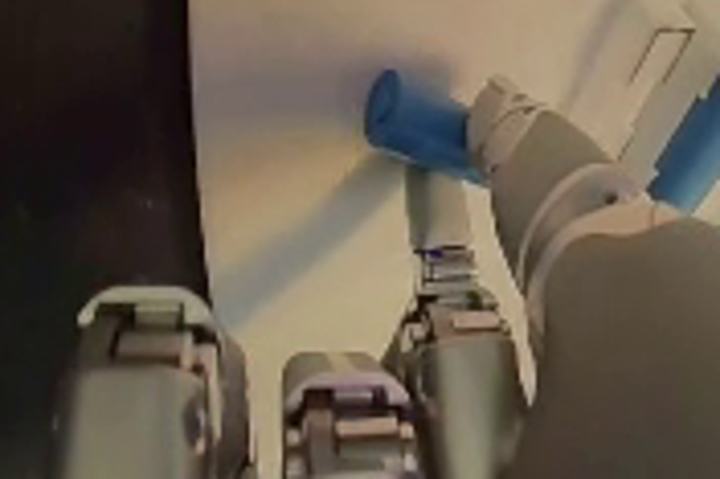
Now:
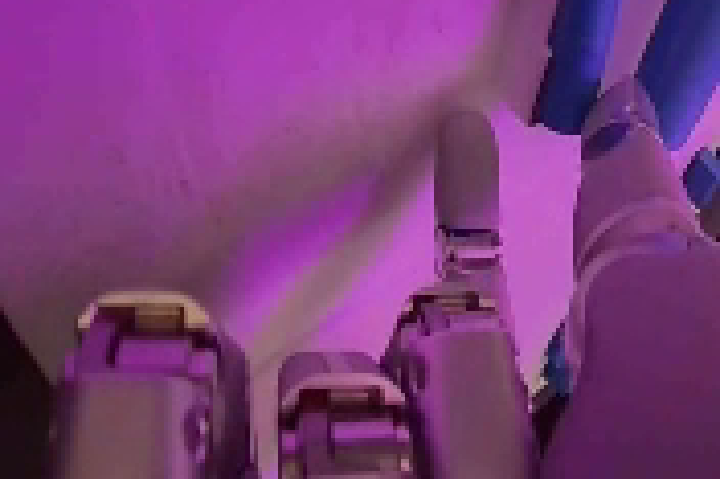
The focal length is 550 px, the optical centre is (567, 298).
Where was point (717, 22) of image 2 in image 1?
[719, 140]
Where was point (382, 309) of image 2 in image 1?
hidden
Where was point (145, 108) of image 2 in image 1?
[332, 124]
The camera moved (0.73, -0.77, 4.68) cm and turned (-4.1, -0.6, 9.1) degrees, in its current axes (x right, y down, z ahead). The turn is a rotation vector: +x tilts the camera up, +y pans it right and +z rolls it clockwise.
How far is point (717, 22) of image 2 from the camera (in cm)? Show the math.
Same point in image 1: (719, 140)
Lens distortion: too large to triangulate
Depth by eye ~ 13.0 cm
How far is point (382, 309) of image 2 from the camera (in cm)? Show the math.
Same point in image 1: hidden, so can't triangulate
Depth by eye ~ 15.8 cm
